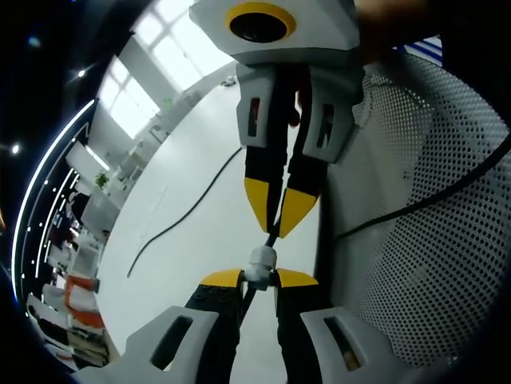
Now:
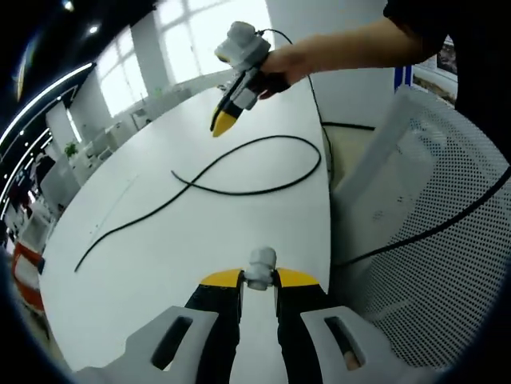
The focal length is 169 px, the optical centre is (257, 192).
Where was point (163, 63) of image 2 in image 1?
[163, 77]
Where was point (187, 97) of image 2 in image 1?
[197, 100]
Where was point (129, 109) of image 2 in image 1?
[147, 126]
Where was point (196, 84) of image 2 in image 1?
[200, 87]
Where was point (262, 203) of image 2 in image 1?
hidden
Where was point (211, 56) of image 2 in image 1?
[207, 56]
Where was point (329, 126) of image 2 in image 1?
hidden
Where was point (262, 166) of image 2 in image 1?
hidden
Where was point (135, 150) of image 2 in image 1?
[161, 164]
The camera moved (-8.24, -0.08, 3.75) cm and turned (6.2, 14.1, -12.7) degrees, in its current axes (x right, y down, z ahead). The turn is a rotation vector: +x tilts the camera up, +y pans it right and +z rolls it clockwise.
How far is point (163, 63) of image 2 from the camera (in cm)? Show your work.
In image 1: (163, 77)
Lens distortion: too large to triangulate
Depth ≈ 171.9 cm
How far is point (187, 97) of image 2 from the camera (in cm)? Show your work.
In image 1: (197, 100)
Lens distortion: too large to triangulate
Depth ≈ 210.3 cm
